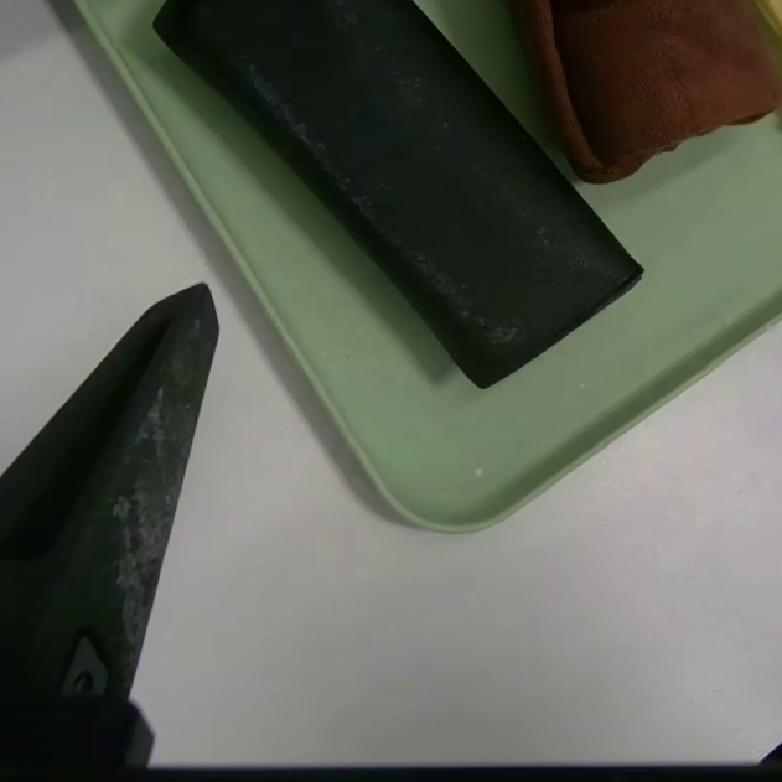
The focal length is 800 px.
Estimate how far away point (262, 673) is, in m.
0.270
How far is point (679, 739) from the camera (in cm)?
30.2
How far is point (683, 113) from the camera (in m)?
0.270
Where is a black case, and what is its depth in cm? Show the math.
Location: (293, 24)
Edges: (324, 200), (470, 67)
Size in the image = sqrt((470 - 324)**2 + (200 - 67)**2) = 197 px
Physical size ~ 6.7 cm
Depth = focal length * physical size / size in the image = 800 * 6.7 / 197 = 27.2 cm
